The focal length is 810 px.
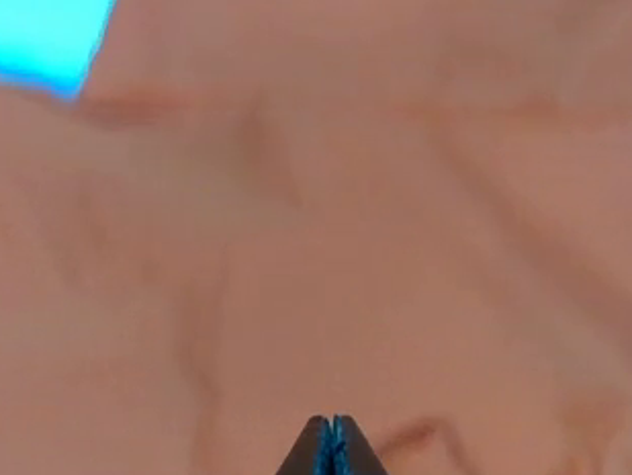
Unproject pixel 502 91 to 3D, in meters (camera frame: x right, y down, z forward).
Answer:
(0.057, -0.044, 0.248)

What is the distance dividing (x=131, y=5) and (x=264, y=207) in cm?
7.2

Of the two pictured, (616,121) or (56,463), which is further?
(56,463)

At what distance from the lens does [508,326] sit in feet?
0.87

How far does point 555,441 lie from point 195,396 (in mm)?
127

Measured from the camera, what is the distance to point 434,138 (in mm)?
253

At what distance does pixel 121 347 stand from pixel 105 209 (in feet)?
0.16

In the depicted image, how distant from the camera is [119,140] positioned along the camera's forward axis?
0.26 metres

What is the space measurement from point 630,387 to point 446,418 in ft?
0.21

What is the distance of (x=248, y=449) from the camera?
0.28m

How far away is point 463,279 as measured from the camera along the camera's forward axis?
0.26 meters

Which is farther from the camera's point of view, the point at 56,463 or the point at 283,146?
the point at 56,463

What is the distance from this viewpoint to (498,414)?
0.27 m

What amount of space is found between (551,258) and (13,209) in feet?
0.57

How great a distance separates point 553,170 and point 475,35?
0.157 feet

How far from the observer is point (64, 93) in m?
0.26

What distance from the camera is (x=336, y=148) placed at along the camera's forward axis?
25.5cm

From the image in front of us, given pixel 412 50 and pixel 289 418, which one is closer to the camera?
pixel 412 50

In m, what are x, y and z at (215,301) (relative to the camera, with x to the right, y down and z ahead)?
(-0.033, 0.022, 0.270)

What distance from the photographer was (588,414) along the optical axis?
272 mm

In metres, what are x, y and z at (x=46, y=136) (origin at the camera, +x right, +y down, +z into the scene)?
(-0.085, -0.031, 0.259)
